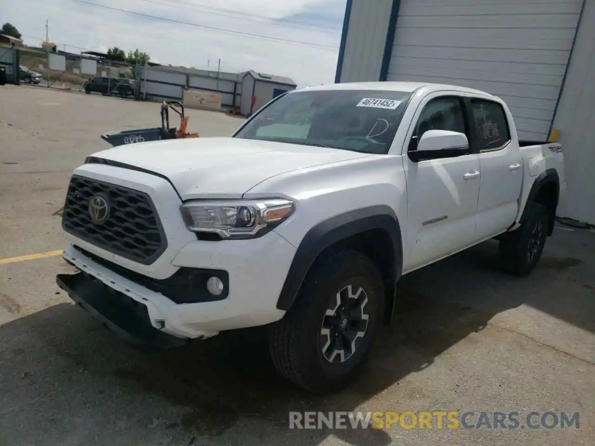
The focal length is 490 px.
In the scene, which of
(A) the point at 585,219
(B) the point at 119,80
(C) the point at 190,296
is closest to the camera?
(C) the point at 190,296

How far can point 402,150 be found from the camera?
3.34m

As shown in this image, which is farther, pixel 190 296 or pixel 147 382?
pixel 147 382

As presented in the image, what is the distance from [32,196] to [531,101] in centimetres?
854

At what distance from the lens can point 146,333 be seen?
99.8 inches

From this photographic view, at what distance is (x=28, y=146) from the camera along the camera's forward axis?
1041cm

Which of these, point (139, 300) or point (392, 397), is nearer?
point (139, 300)

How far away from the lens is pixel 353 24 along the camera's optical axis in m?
11.7

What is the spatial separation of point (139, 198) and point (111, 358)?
1238 mm

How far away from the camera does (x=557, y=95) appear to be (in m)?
8.80

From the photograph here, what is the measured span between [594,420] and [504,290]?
7.14ft

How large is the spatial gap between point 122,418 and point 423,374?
1.94 meters

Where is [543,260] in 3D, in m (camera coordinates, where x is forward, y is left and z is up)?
(6.38, -3.20, -0.49)

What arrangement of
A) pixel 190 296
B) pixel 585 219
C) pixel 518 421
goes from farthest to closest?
pixel 585 219
pixel 518 421
pixel 190 296

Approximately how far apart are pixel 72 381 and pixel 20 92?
24.8m

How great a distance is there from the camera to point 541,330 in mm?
4258

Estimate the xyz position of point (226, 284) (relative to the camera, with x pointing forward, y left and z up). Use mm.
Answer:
(2412, 348, -300)

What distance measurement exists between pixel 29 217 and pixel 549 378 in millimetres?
5546

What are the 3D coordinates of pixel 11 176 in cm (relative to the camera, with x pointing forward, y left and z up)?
(752, 439, 72)

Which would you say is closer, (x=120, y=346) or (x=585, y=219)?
(x=120, y=346)

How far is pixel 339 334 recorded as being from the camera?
2.96 metres

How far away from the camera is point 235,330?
3.71 metres

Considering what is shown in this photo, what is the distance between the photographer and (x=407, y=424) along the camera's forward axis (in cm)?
282
